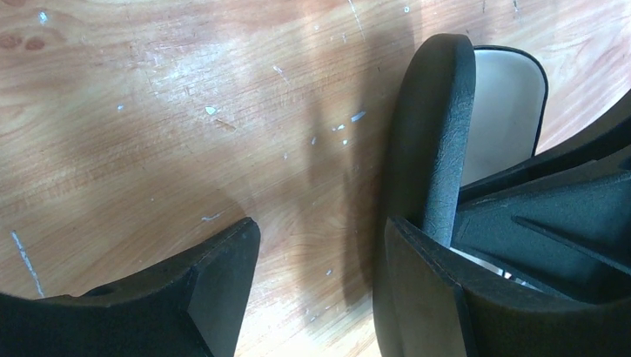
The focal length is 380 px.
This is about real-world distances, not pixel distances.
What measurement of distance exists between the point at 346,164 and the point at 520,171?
80 mm

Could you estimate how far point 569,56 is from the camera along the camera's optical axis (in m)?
0.292

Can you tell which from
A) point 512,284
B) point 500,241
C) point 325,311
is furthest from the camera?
point 325,311

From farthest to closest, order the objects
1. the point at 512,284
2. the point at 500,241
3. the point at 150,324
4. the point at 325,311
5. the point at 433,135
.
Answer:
the point at 325,311
the point at 500,241
the point at 433,135
the point at 512,284
the point at 150,324

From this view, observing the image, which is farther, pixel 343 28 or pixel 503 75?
pixel 503 75

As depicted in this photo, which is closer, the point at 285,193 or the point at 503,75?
the point at 285,193

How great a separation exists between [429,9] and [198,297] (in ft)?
0.542

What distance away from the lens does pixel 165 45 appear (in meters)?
0.114

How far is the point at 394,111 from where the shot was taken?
17.7 cm

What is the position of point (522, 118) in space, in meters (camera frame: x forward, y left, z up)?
(0.191, -0.107, 0.031)

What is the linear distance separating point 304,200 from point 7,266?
0.104 m

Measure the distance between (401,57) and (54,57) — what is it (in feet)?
0.453

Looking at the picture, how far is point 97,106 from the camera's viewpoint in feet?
0.353

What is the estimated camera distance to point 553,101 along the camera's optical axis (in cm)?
29.8

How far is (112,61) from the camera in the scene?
10.6 cm

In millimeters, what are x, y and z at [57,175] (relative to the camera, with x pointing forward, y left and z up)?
(106, 74, 1)

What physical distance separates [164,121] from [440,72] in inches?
3.97

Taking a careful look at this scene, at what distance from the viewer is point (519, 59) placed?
17.8cm

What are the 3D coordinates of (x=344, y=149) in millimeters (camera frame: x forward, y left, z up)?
(173, -13, 13)

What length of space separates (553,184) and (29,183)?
0.599 feet

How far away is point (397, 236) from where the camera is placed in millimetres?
122

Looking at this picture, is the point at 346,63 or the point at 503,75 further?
the point at 503,75

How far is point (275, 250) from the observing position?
165 millimetres
